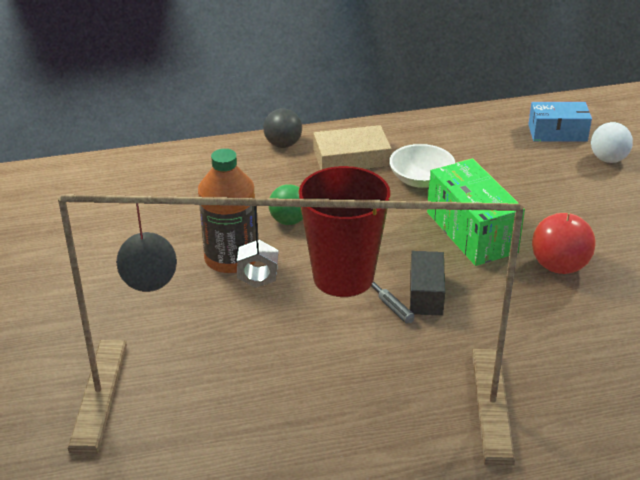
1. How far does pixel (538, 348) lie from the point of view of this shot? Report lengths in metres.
1.19m
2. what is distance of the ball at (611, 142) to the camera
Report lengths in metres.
1.45m
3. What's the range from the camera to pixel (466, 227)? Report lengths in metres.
1.30m
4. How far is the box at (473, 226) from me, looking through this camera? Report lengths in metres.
1.28m
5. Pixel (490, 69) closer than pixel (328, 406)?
no
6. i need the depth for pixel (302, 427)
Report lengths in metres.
1.09m
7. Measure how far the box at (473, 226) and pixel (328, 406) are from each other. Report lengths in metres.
0.31m
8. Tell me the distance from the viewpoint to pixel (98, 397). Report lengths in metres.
1.11m
